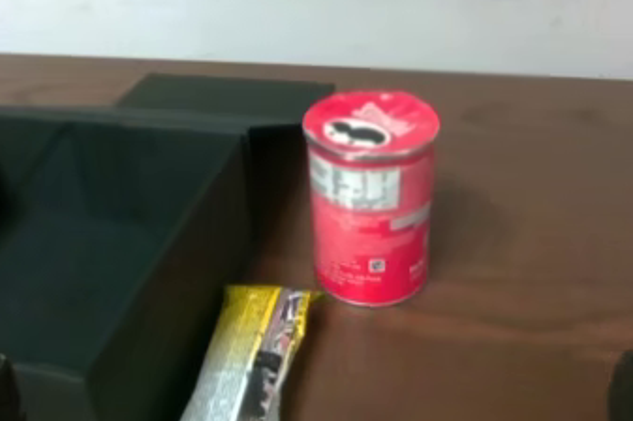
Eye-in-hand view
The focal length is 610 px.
Prompt: What is the longest measurement of the container at 370,130 in cm? Return JSON.
Response: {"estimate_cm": 11.8}

Prompt: Estimate depth: the container at 370,130. (Unit: cm) Return JSON.
Response: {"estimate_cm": 31.4}

Prompt: width of the container at 370,130 in cm? Return JSON.
Response: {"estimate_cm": 6.2}

